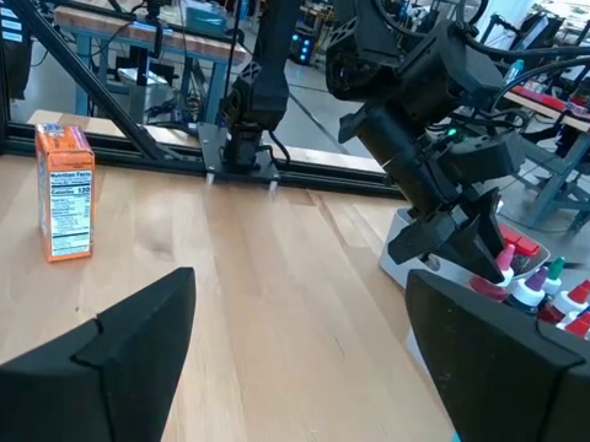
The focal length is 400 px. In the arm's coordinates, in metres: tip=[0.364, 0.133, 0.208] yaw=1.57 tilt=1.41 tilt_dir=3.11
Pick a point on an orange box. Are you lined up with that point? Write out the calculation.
Orange box: at (64, 194)
Going straight down, the gripper lands: below the picture
Offset right in the picture ≈ -0.176 m
Offset up in the picture ≈ 0.248 m
Picture right, in the arm's axes = (cos(yaw), sin(yaw)) = (cos(1.57), sin(1.57)) = (0.001, 1.000)
Picture up, in the arm's axes = (-sin(yaw), cos(yaw)) = (-1.000, 0.001)
Move = offset right × picture right + offset up × picture up = -0.176 × (0.001, 1.000) + 0.248 × (-1.000, 0.001) = (-0.248, -0.176) m
Target = tip + move = (0.364, 0.133) + (-0.248, -0.176) = (0.116, -0.043) m
Distance to move = √((-0.248)² + (-0.176)²) = 0.304 m
Lined up (within 0.02 m)? 0.304 ≥ 0.02, so no
